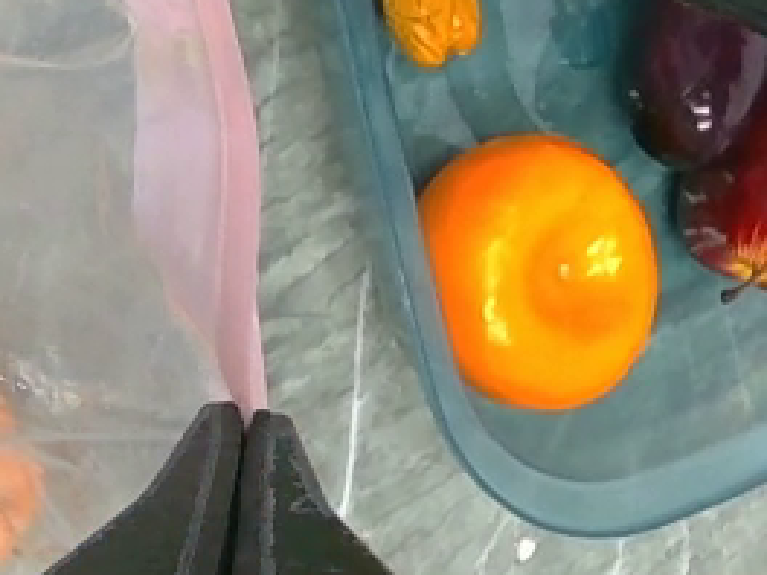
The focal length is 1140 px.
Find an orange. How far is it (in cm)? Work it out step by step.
Pixel: (538, 236)
Opposite edges: (512, 138), (579, 406)
Apparent size = sqrt((579 - 512)^2 + (406 - 138)^2) = 276 px
True size: about 8.4 cm
Depth = focal length * true size / apparent size = 1140 * 8.4 / 276 = 34.7 cm
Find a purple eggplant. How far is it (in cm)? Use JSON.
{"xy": [704, 68], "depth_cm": 36.4}
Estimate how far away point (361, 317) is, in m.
0.38
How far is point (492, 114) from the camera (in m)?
0.39
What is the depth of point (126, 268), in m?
0.33
